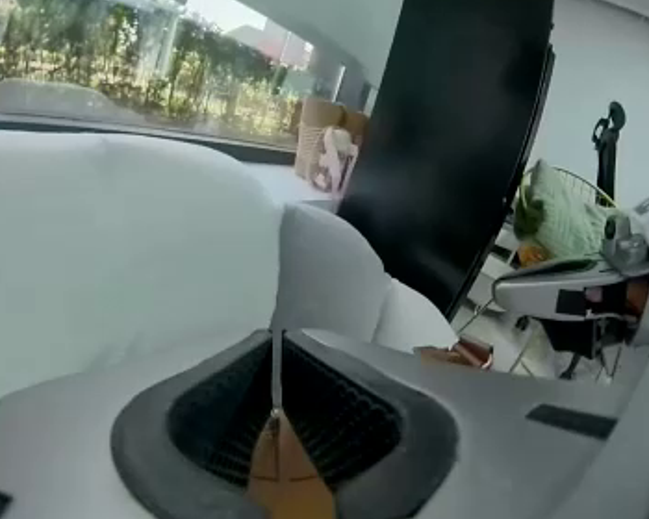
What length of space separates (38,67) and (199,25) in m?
0.418

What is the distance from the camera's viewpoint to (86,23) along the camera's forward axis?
0.325 m

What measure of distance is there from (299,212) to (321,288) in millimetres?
120

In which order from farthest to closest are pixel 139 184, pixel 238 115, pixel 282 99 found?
pixel 282 99
pixel 238 115
pixel 139 184

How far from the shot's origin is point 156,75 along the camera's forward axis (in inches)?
20.72

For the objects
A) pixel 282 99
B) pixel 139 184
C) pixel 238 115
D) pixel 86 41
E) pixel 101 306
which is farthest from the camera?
pixel 282 99

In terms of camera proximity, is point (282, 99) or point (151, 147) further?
point (282, 99)

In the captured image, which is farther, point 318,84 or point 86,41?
point 318,84

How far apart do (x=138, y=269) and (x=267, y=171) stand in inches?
24.57

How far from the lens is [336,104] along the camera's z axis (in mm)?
749

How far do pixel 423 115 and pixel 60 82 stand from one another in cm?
84.3

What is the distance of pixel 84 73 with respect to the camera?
0.393m

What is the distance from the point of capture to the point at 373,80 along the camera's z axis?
96.5 centimetres

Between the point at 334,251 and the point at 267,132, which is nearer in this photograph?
the point at 334,251

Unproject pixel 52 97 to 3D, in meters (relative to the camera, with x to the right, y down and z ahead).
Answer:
(-0.597, -0.331, 0.367)

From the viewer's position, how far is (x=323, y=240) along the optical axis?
0.436m

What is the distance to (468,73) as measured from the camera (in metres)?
0.497

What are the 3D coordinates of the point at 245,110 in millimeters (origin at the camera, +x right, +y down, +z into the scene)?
(-250, -486, 800)

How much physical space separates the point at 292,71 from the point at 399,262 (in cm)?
74.6

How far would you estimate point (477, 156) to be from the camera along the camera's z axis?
54.5 centimetres

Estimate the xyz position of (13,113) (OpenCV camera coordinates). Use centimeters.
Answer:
(-61.9, -25.8, 29.8)

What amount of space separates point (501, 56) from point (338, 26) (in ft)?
1.634

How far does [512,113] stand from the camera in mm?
484
